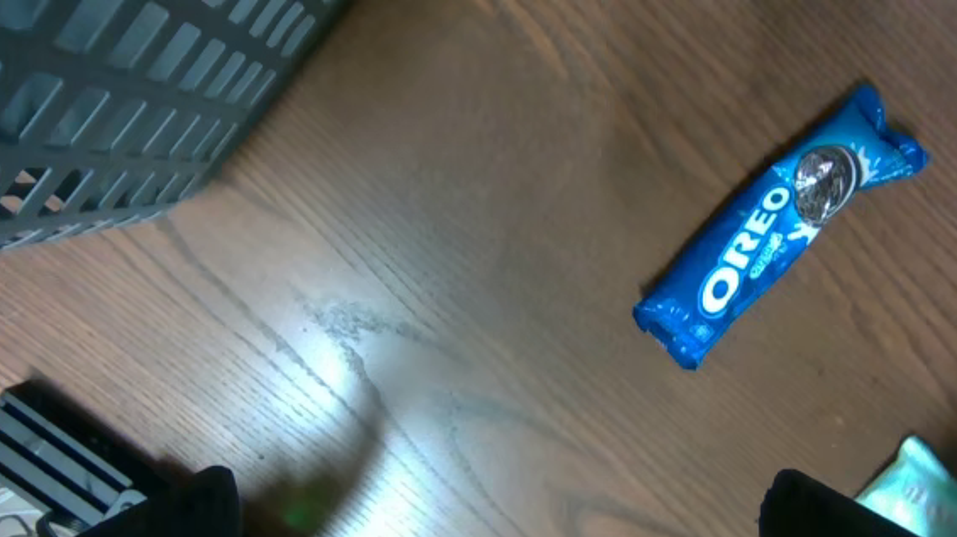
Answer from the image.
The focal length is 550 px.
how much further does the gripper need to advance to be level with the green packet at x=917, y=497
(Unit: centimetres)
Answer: 21.7 centimetres.
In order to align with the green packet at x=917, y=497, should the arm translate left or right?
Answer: Right.
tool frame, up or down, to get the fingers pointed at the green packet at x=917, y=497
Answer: Down.
